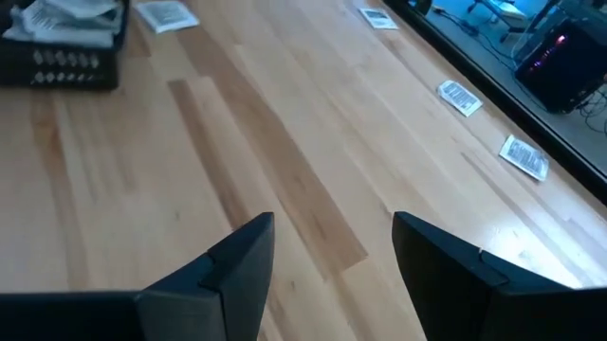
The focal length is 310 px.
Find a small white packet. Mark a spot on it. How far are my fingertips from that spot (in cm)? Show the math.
Where the fingertips would meet: pixel (340, 222), depth ≈ 10.9 cm
Small white packet: pixel (517, 152), depth ≈ 37.9 cm
Forward = object depth − fingertip depth = 37.9 − 10.9 = 27.0 cm
Right of the fingertips ≈ 24.7 cm
Down from the fingertips ≈ -4.1 cm
Distance = √(forward² + right² + down²) = √(27.0² + 24.7² + (-4.1)²) = 36.8 cm
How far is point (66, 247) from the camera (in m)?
0.190
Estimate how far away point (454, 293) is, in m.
0.069
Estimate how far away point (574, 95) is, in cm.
227.7
